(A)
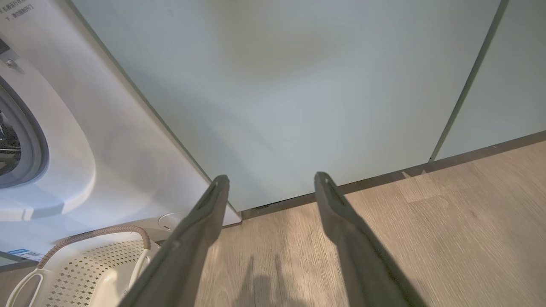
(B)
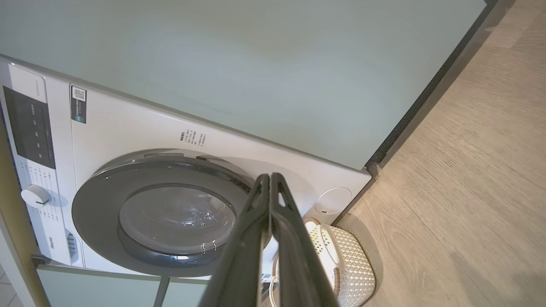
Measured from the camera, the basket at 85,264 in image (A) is 484 mm away.
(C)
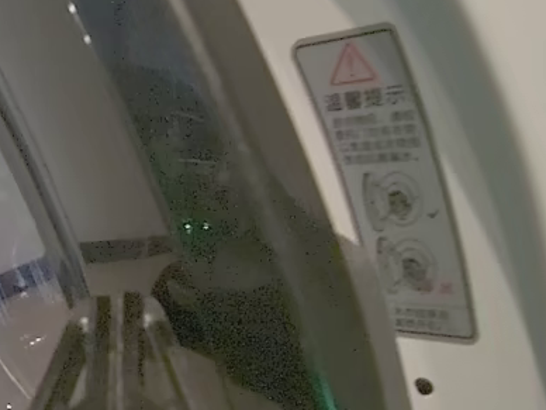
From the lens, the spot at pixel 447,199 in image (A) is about 449 mm away.
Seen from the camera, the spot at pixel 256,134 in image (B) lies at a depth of 441 mm.
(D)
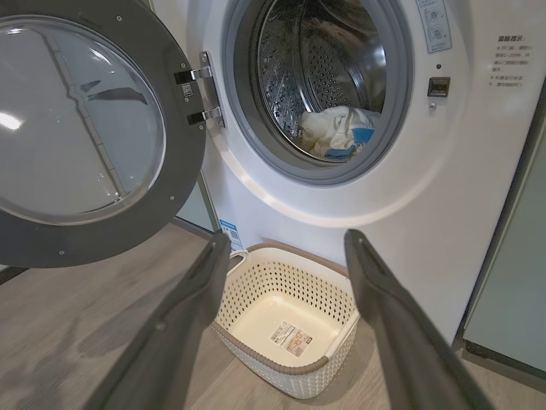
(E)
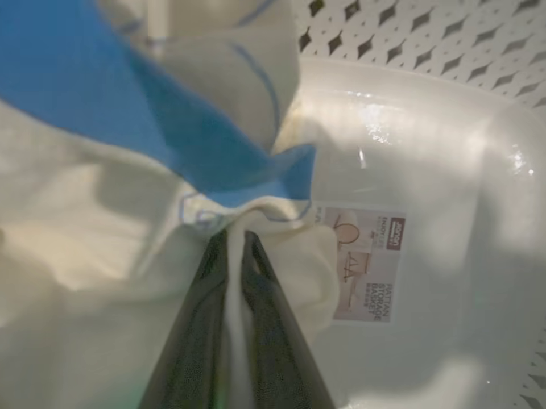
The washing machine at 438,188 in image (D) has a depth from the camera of 352 mm.
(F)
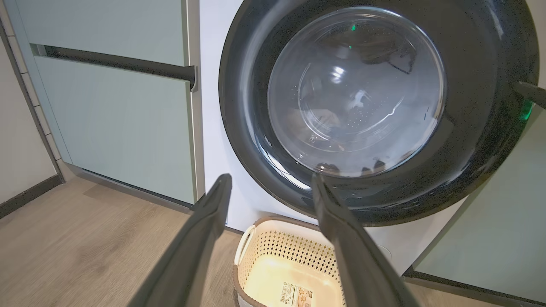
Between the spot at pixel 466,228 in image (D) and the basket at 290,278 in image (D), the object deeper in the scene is the basket at 290,278 in image (D).
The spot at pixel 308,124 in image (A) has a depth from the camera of 303 mm.
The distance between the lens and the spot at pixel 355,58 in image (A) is 240 mm.
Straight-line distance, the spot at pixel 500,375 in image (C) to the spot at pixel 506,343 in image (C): 11 mm.
